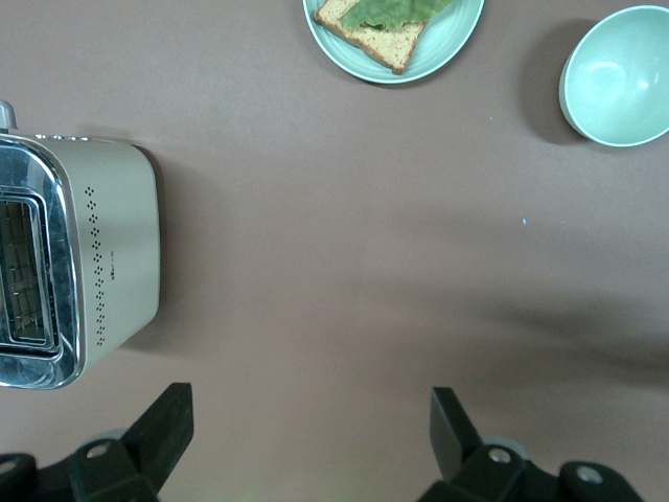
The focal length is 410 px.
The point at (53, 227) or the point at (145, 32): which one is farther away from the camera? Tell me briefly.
Looks like the point at (145, 32).
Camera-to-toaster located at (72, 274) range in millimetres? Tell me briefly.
Looks like 375 mm.
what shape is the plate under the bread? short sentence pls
The plate is round.
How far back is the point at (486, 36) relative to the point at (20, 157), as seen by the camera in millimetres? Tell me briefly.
The point at (486, 36) sits 112 mm further back.
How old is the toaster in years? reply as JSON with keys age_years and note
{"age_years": null, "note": "can't tell the toaster's age from a photo"}
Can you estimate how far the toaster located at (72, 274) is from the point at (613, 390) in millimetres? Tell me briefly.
Roughly 677 mm.
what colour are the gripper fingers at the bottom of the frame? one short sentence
The gripper fingers are black.
